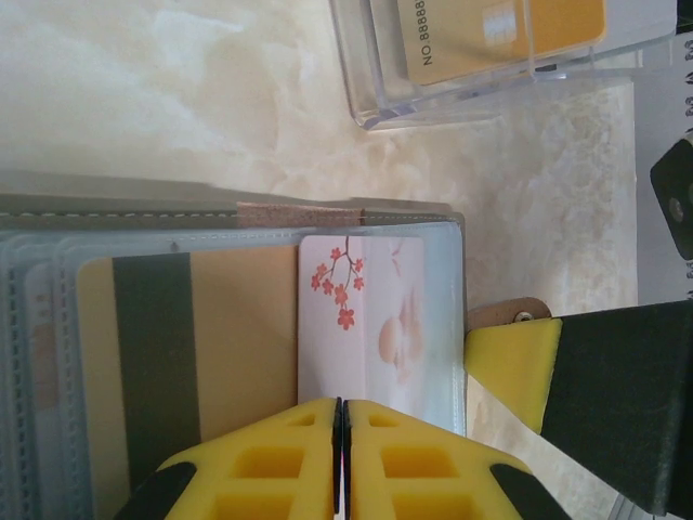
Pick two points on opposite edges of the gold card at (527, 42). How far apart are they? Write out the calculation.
True span ≈ 5.3 cm
Edge pixels: (404, 42), (596, 42)
Span in the image = 596 − 404 = 192 px
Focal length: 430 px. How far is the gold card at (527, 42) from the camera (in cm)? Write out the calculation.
Distance from the camera = focal length × true span / span in the image = 430 × 5.3 / 192 = 11.9 cm
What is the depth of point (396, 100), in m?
0.140
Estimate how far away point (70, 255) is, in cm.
6.9
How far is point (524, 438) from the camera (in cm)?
22.3
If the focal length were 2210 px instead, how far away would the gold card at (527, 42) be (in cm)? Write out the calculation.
Distance from the camera = focal length × true span / span in the image = 2210 × 5.3 / 192 = 61.0 cm
